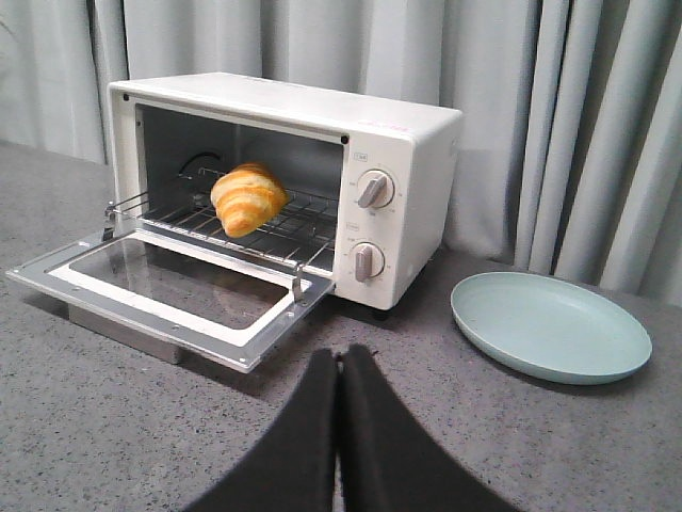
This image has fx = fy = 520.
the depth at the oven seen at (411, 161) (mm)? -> 474 mm.
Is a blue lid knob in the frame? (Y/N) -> N.
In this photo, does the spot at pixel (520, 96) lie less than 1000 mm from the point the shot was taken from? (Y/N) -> Y.
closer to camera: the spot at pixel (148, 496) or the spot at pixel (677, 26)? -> The spot at pixel (148, 496) is nearer the lens.
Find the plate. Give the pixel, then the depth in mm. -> (548, 325), 588 mm
